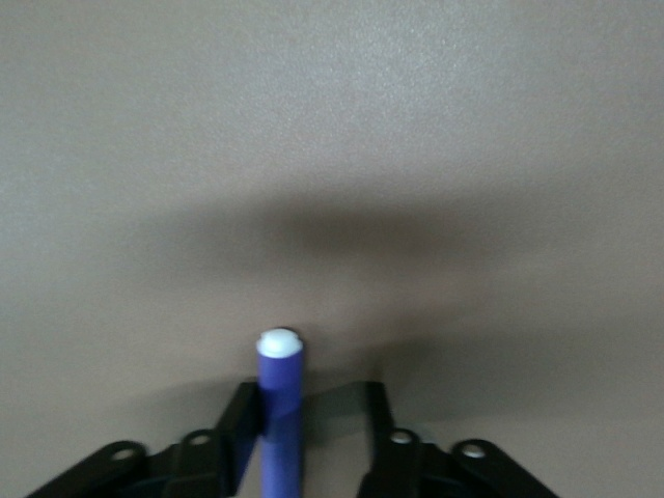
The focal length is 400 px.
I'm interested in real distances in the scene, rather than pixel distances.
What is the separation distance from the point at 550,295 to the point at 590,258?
0.057ft

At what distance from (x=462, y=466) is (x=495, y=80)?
11.0 cm

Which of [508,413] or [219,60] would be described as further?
[508,413]

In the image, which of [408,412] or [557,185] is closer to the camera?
[557,185]

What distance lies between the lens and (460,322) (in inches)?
5.52

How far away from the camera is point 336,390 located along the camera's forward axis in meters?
0.15

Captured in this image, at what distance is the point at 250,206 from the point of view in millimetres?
134

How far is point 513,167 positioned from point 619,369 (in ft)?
0.27

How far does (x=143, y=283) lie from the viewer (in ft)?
0.47

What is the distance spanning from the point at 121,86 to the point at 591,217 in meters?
0.16

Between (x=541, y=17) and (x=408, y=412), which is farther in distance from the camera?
(x=408, y=412)

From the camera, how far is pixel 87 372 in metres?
0.15

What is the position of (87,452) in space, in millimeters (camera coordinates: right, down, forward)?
(-101, 81, 163)

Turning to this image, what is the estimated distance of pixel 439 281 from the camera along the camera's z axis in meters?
0.14

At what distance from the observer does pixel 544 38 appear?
11.8 cm

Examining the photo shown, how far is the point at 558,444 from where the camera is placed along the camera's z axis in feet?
0.49

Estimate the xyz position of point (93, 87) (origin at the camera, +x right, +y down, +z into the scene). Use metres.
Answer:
(-0.077, -0.053, 0.128)
